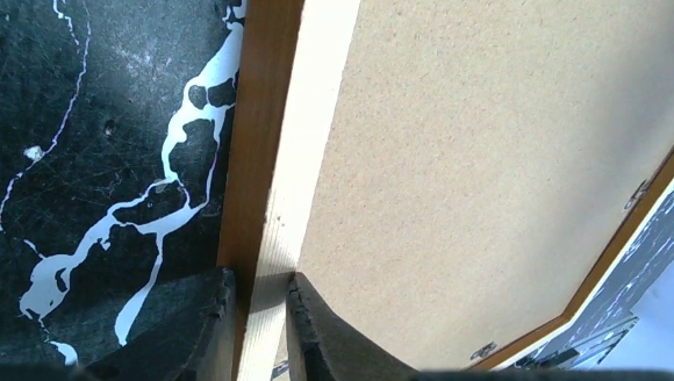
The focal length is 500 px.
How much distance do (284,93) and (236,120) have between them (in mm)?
21

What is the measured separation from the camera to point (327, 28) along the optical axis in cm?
10.6

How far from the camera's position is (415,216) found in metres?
0.192

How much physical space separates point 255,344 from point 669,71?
0.814ft

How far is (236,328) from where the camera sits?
14.5 centimetres

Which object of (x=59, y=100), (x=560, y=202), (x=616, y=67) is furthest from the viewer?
(x=560, y=202)

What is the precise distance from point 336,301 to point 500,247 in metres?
0.109

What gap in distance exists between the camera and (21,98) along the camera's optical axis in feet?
0.295

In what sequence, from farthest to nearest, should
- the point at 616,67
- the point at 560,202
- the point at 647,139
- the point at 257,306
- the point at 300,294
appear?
the point at 647,139, the point at 560,202, the point at 616,67, the point at 257,306, the point at 300,294

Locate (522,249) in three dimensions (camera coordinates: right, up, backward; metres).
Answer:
(0.098, -0.032, -0.284)

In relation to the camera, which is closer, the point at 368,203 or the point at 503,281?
the point at 368,203

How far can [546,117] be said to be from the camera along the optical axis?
0.705 ft

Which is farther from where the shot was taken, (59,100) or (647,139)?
(647,139)

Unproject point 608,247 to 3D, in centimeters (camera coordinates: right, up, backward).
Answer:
(20.0, -4.4, -40.2)

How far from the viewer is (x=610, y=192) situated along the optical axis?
1.067 ft

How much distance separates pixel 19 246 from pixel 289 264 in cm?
6.9

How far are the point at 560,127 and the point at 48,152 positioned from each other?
0.202 m

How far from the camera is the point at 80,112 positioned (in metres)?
0.099

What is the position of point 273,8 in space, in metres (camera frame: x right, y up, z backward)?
(-0.014, 0.038, -0.106)

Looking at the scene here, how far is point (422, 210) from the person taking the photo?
193mm

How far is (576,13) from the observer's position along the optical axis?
0.185 metres

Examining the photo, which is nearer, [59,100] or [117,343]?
[59,100]

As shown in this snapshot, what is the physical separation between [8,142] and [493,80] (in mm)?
144
